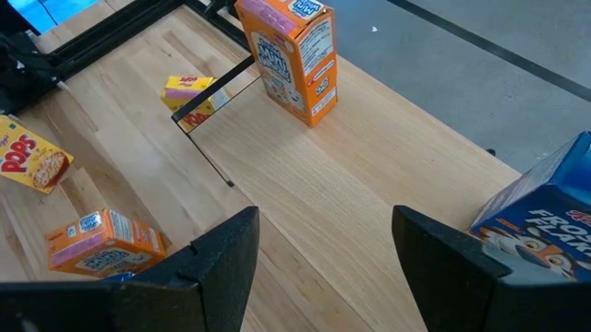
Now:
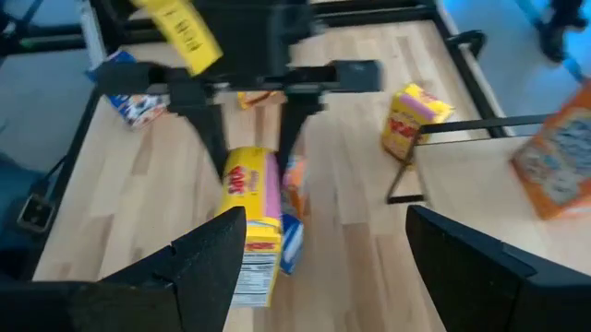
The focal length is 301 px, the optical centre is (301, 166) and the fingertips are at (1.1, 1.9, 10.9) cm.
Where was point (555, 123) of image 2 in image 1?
[255, 52]
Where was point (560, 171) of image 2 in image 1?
[284, 85]
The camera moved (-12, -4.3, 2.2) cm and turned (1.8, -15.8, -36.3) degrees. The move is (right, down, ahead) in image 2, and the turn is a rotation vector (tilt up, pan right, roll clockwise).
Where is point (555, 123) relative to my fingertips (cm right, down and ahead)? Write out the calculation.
Match in image 1: (255, 52)
Lens distortion: small
Without the rotation = (255, 52) rotated by (-1.8, 15.8, 36.3) degrees = (408, 80)
Shift in x = 408 - 555 = -147 px
Pixels from centre = 408 - 301 = 107 px
Depth = (focal length * move right - pixels from centre * move ahead) / shift = (301 * (-12) - 107 * 2.2) / (-147) = (-3612 - 235.4) / (-147) = -3847.4 / (-147) = 26.2 cm
Right of the camera: about 22.5 cm
Down from the camera: about -3.8 cm
From the fingertips = (right, down, depth) - fingertips = (22.5, -3.8, 26.2) - (1.1, 1.9, 10.9) = (21.4, -5.7, 15.3) cm
Would the fingertips close on that exact spot? no
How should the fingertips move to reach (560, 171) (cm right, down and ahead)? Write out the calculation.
Match in image 1: (284, 85)
Lens distortion: small
Without the rotation = (284, 85) rotated by (-1.8, 15.8, 36.3) degrees = (413, 123)
Shift in x = 413 - 560 = -147 px
Pixels from centre = 413 - 301 = 112 px
Depth = (focal length * move right - pixels from centre * move ahead) / shift = (301 * (-12) - 112 * 2.2) / (-147) = (-3612 - 246.4) / (-147) = -3858.4 / (-147) = 26.2 cm
Right of the camera: about 22.9 cm
Down from the camera: about 0.4 cm
From the fingertips = (right, down, depth) - fingertips = (22.9, 0.4, 26.2) - (1.1, 1.9, 10.9) = (21.8, -1.5, 15.3) cm
Would the fingertips close on that exact spot? no
